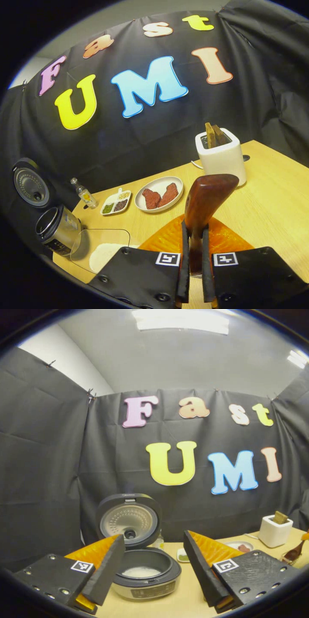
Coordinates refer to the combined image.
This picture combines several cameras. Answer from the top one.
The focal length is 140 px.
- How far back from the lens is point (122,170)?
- 794 millimeters
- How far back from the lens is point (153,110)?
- 692 millimeters
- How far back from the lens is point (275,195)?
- 227 millimeters
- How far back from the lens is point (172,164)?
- 759 millimeters
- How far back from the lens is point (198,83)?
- 631 millimeters
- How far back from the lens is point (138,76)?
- 647 millimeters
